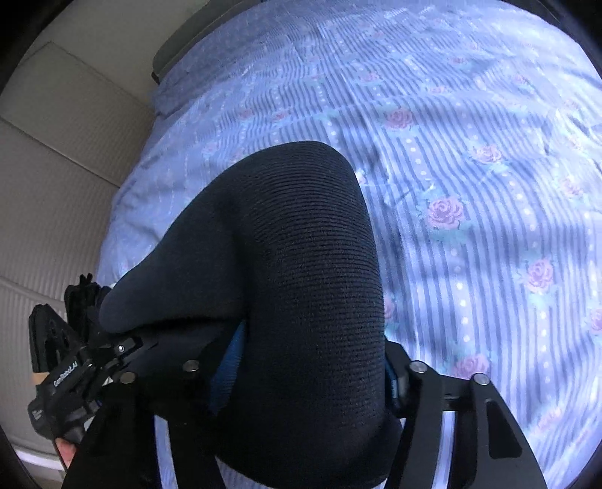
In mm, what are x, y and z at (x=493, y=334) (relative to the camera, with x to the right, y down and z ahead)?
(101, 40, 87)

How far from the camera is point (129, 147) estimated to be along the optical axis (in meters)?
1.31

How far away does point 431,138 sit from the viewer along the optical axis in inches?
4.80

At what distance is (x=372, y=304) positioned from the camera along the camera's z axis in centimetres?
8.1

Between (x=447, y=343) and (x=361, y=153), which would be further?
(x=361, y=153)

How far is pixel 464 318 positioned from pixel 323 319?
0.276ft

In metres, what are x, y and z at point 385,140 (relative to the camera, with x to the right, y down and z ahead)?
(0.054, -0.078, 0.132)

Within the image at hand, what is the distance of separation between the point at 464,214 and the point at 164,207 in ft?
1.10

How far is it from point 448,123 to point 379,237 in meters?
0.10

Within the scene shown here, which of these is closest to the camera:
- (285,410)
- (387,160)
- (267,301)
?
(285,410)

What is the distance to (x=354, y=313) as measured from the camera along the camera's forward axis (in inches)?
3.03

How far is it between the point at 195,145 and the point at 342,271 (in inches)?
12.54

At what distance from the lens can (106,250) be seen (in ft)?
1.56

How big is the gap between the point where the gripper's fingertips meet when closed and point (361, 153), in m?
0.11

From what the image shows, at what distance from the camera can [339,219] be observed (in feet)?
0.28

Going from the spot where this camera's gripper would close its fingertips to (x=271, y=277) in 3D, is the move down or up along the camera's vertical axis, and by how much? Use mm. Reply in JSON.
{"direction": "up", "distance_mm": 29}

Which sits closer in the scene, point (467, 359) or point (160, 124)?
point (467, 359)

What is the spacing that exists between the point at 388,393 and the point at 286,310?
0.05 metres

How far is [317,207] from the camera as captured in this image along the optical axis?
86 mm

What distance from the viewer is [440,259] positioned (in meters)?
0.11

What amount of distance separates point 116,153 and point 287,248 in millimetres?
1953

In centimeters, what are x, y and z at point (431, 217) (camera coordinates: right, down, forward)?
(7.4, -2.3, 11.7)

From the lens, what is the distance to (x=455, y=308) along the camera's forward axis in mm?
104

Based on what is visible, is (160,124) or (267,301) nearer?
(267,301)

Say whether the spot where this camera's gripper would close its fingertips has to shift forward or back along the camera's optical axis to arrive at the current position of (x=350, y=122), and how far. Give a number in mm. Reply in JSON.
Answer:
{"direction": "forward", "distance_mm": 22}

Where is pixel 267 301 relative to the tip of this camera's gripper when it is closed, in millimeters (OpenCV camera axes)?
(-15, -20, -41)

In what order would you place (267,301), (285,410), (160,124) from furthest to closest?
1. (160,124)
2. (267,301)
3. (285,410)
